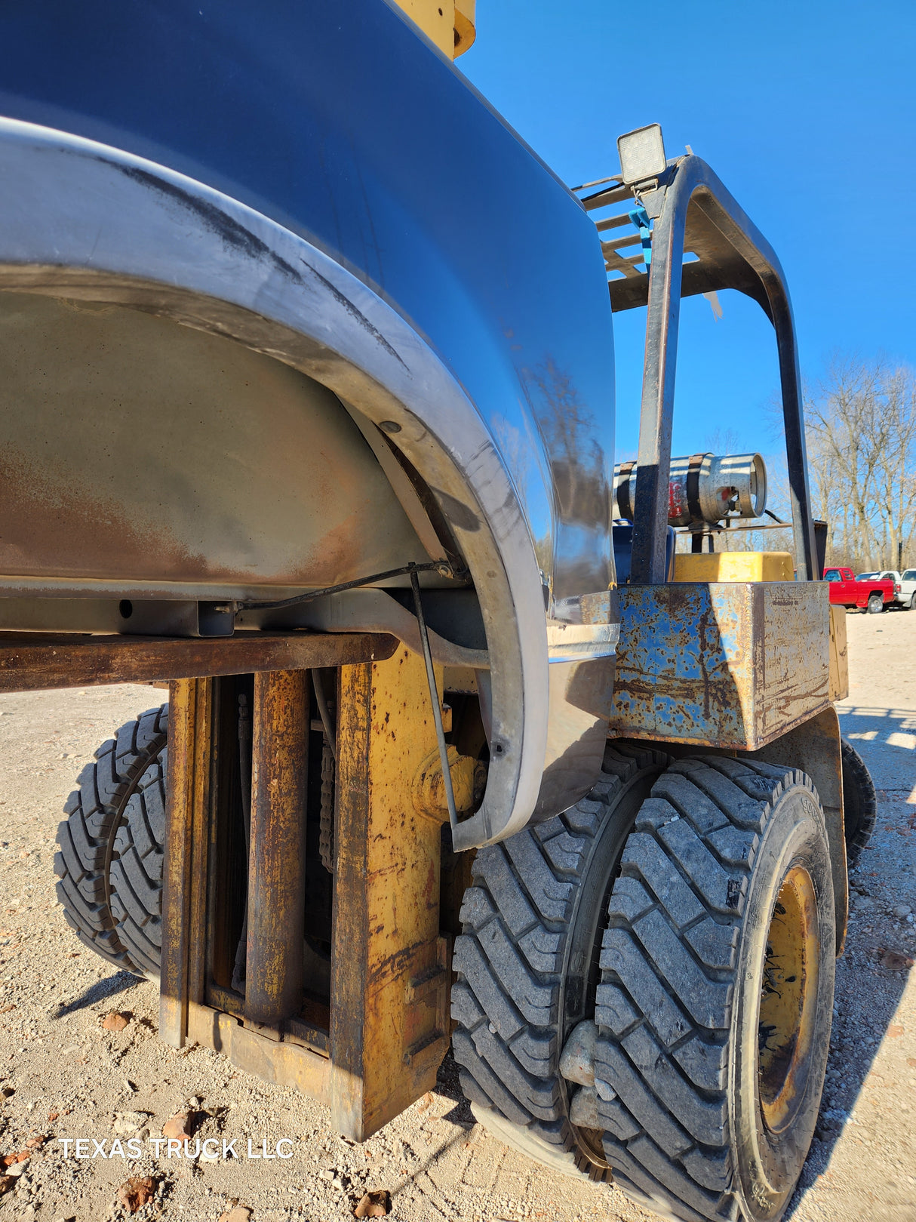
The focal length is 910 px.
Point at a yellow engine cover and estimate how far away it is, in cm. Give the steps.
Position in the image: (734, 566)
Edges: (674, 567), (794, 566)
Span in pixels = √((794 - 674)² + (567 - 566)²) = 120 px
True span ≈ 36.9 cm
Distance from the camera = focal length × true span / span in pixels = 910 × 36.9 / 120 = 279.8 cm
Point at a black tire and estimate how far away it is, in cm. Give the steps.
Position in the image: (540, 961)
Edges: (503, 1138), (610, 749)
Span in pixels = √((610 - 503)² + (1138 - 749)²) = 403 px
True span ≈ 81.1 cm
Distance from the camera = focal length × true span / span in pixels = 910 × 81.1 / 403 = 183.1 cm
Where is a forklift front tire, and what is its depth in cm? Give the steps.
Position in the image: (118, 847)
Edges: (110, 961), (127, 722)
Span in pixels = √((127 - 110)² + (961 - 722)²) = 240 px
True span ≈ 74.1 cm
Distance from the camera = focal length × true span / span in pixels = 910 × 74.1 / 240 = 281.0 cm
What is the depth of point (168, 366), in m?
1.246
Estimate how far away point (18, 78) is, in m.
0.932
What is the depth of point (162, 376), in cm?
124.9
